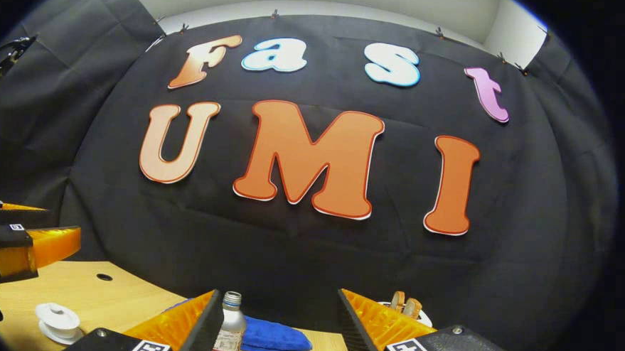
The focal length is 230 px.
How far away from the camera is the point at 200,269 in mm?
480

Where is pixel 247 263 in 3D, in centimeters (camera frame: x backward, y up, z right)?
(-48.6, -23.7, -15.0)

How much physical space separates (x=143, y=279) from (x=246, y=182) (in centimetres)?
45.9

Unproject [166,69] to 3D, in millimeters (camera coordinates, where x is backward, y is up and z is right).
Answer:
(-705, 525, -576)

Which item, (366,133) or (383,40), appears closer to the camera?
(366,133)

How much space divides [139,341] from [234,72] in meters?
0.820

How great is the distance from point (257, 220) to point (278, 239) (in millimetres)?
72

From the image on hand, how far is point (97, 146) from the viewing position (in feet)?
1.809

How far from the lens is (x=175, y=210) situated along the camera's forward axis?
511 mm

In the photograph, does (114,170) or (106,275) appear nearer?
(106,275)

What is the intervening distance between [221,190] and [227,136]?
0.171 metres

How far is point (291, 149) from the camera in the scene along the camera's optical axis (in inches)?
21.78

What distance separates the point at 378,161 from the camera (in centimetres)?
54.1

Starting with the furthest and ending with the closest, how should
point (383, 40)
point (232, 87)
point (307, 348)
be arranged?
point (383, 40), point (232, 87), point (307, 348)

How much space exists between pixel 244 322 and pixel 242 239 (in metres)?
0.280

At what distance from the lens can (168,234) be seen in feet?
1.617

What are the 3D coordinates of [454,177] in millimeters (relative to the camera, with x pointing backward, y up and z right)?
(-510, 3, 374)

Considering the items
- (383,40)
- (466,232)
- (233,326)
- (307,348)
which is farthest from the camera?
(383,40)

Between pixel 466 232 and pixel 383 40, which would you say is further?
pixel 383 40

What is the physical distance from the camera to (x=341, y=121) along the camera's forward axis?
0.583 meters

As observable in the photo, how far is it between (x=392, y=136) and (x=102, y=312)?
0.808 meters

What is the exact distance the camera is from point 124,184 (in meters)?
0.527

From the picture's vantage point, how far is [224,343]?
0.201 m
